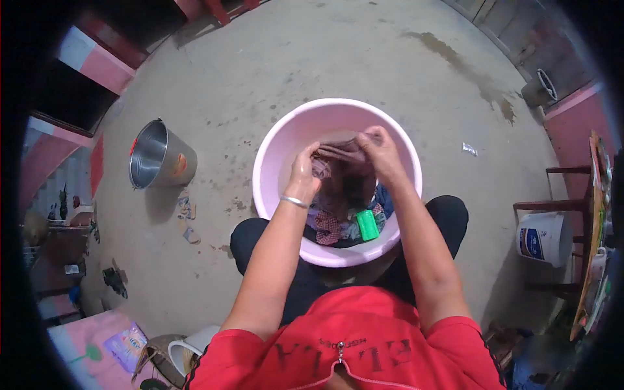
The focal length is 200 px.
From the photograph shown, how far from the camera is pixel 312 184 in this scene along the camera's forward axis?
399 mm

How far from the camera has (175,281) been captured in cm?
68.7

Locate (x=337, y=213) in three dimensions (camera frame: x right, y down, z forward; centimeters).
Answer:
(5.0, 4.4, 68.0)

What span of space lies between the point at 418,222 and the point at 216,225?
2.846ft

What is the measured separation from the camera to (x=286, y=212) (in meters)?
0.367

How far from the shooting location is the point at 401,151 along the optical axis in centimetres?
61.8

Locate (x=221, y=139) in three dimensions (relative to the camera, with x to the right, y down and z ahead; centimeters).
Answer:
(-50.8, -30.2, 86.9)

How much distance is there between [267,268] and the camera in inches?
12.58

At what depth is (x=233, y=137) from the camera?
87.0cm

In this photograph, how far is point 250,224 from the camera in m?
0.412

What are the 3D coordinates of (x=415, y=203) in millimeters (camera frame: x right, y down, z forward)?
(166, 6, 332)

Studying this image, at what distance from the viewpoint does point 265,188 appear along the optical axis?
66.6cm

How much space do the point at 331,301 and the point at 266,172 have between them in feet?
1.518

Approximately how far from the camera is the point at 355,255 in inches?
23.78
